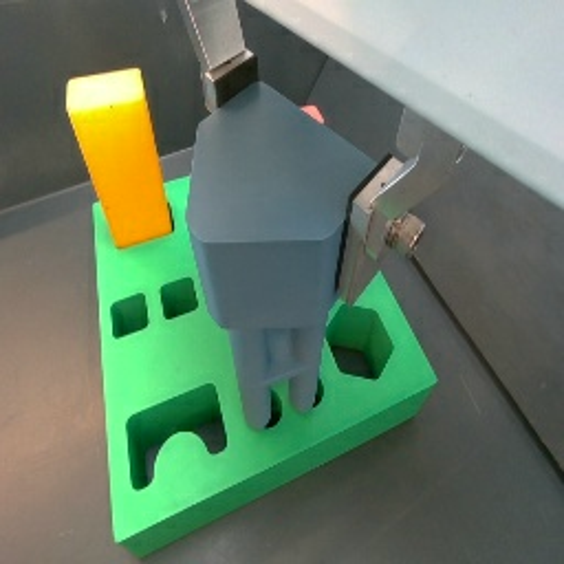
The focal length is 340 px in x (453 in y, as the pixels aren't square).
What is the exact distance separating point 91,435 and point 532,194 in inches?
15.98

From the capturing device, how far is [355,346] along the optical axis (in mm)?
315

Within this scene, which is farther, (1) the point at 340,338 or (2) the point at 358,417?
(1) the point at 340,338

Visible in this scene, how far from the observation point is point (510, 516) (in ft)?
0.85

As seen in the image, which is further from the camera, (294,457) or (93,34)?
(93,34)

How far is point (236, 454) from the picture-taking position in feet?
0.73

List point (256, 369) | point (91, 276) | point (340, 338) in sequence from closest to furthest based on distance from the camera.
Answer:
point (256, 369) < point (340, 338) < point (91, 276)

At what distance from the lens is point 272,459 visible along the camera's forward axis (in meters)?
0.22

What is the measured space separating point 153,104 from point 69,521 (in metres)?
0.33

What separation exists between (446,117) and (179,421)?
24.5cm

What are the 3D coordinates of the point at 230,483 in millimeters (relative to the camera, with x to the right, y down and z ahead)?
(-28, 95, 215)

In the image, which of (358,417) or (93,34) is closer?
(358,417)

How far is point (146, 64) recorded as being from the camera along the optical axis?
0.39 metres

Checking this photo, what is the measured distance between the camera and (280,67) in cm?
45.7

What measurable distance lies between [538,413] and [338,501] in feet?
0.58

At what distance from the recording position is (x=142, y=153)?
257 mm

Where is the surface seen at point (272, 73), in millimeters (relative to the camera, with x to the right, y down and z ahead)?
(-5, -208, 455)

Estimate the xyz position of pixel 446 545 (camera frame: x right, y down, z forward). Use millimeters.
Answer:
(124, 144, 248)

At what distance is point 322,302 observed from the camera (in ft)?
0.42

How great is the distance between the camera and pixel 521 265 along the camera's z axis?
0.30m

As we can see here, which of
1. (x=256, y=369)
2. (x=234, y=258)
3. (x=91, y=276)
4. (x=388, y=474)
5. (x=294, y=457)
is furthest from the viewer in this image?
(x=91, y=276)

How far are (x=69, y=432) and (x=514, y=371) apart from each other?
14.79 inches

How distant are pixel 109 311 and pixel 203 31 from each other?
7.77 inches
